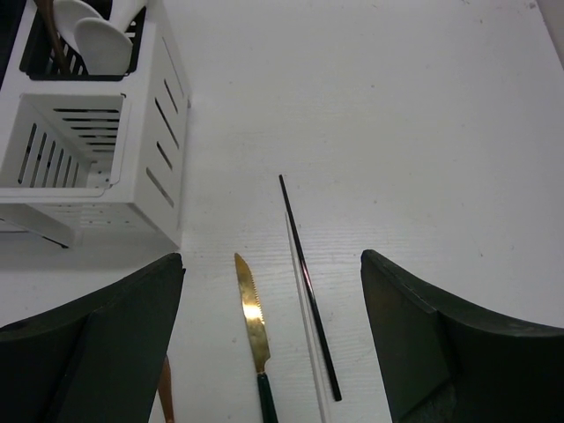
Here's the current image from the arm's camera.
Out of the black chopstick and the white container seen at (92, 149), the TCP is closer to the black chopstick.
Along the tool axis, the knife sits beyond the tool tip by 2.9 inches.
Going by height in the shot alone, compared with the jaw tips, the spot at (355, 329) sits lower.
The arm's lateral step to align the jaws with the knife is 1.1 inches to the left.
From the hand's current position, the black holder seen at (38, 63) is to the left.
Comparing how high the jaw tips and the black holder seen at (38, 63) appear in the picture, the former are lower.
